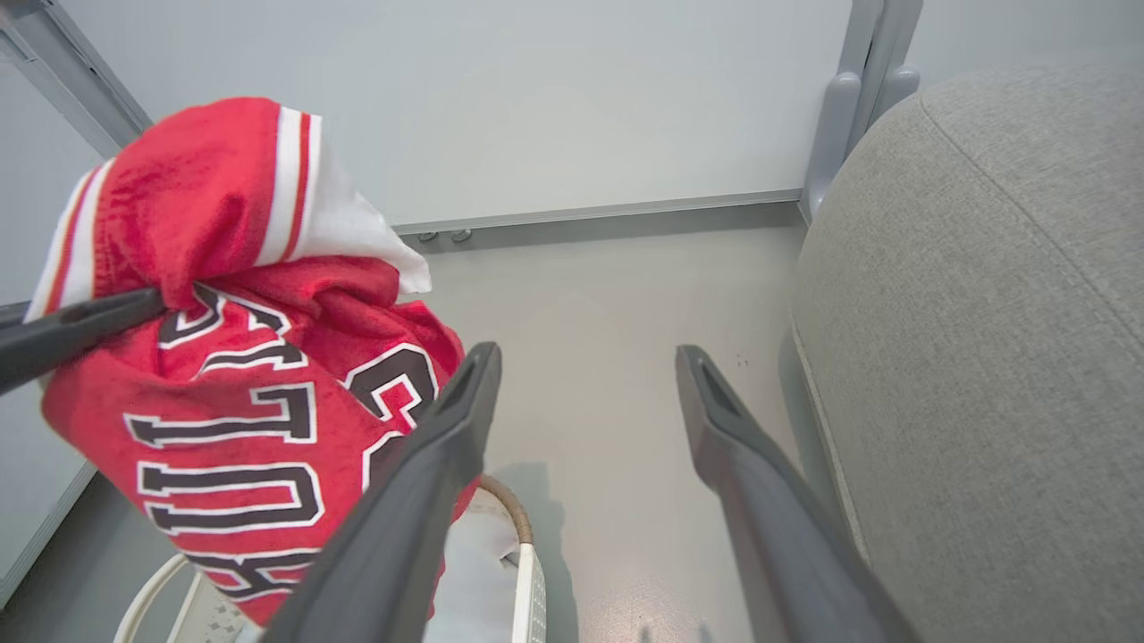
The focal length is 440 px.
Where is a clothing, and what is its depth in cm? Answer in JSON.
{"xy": [236, 409], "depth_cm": 15.9}
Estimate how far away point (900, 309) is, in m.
0.25
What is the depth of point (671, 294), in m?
0.64
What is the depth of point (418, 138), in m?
0.62
